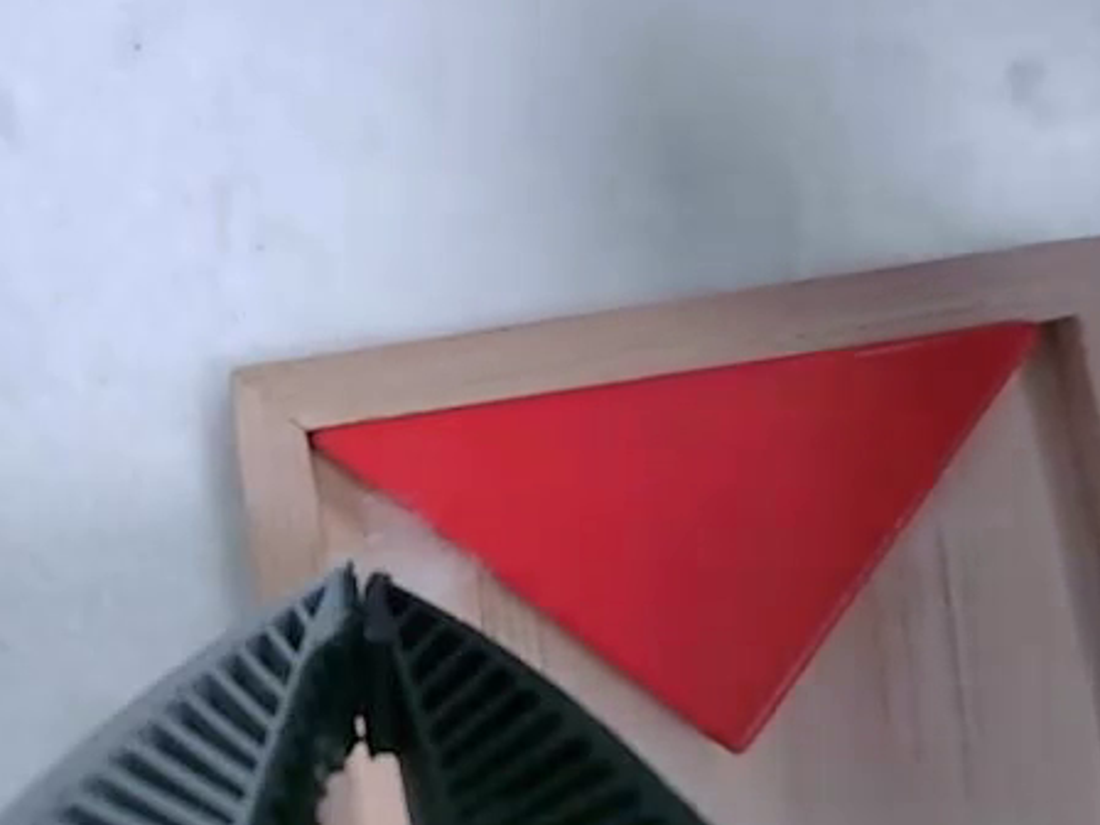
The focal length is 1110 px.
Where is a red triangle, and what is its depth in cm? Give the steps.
Location: (698, 519)
Edges: (673, 377), (730, 748)
Size in pixels = sqrt((730 - 673)^2 + (748 - 377)^2) = 375 px
Real size ≈ 4.9 cm
Depth = focal length * real size / size in pixels = 1110 * 4.9 / 375 = 14.5 cm
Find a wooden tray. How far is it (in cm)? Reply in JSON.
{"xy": [976, 784], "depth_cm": 14.6}
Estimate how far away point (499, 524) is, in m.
0.147
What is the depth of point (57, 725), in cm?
15.2
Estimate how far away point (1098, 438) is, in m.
0.146
